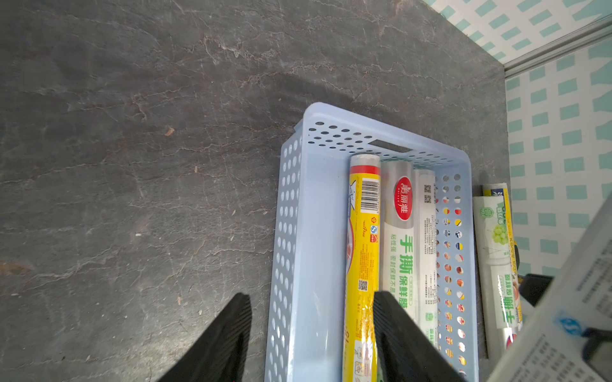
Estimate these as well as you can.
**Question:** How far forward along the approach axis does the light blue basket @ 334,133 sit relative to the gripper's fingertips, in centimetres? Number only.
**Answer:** 15.3

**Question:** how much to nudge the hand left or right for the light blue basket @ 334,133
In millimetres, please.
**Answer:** right: 27

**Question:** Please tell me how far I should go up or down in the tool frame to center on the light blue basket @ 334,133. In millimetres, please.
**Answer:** up: 35

